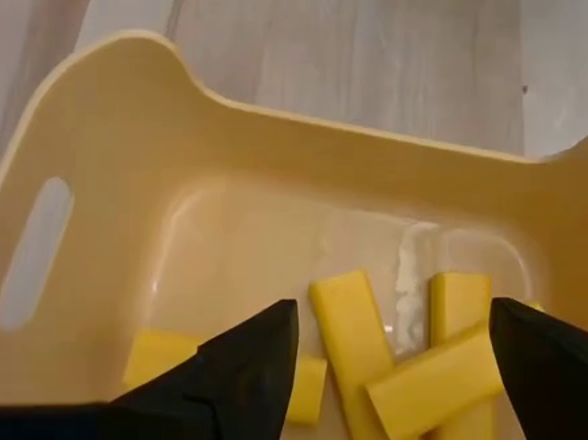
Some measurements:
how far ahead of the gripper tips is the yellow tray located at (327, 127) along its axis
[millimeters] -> 67 millimeters
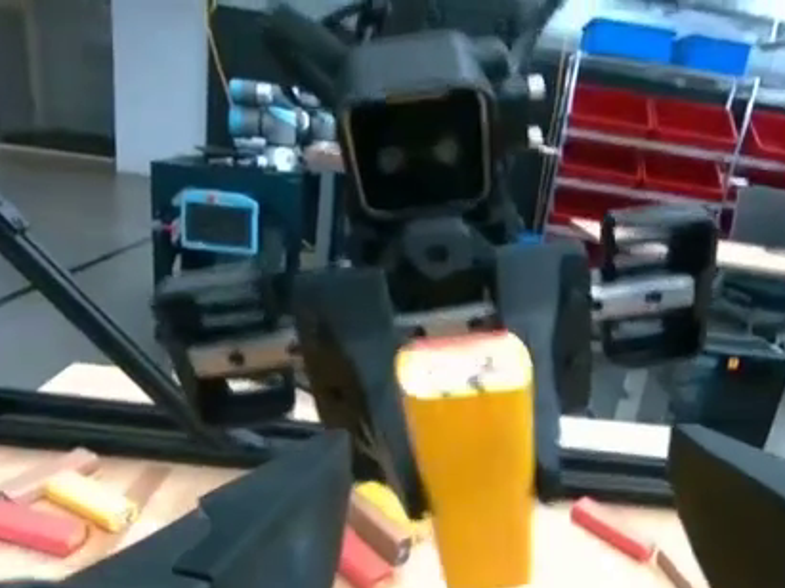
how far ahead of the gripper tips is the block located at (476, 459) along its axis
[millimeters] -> 8 millimeters
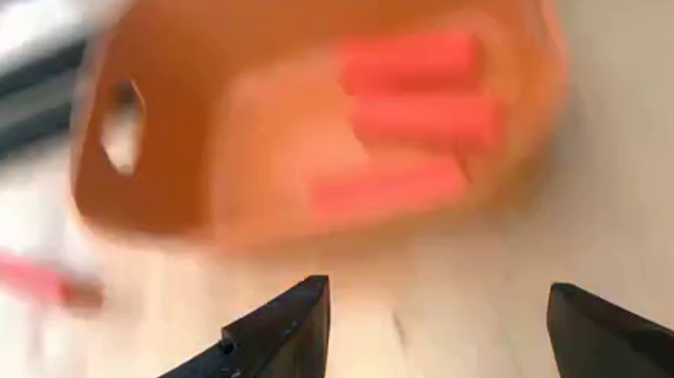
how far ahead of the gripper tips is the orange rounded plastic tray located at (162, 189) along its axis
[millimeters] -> 136 millimeters
